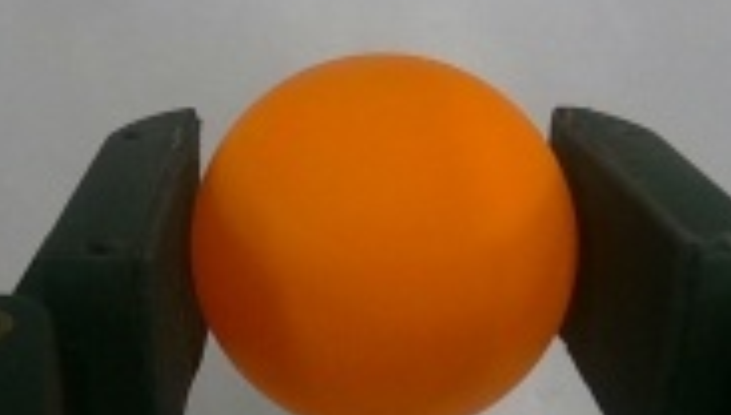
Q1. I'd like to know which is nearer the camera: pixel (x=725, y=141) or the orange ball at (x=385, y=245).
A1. The orange ball at (x=385, y=245).

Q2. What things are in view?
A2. An orange ball and two dark gripper jaws

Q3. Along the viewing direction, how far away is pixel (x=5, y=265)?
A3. 19 centimeters.

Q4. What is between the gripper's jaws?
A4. An orange ball

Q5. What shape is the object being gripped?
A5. It is round, like a sphere.

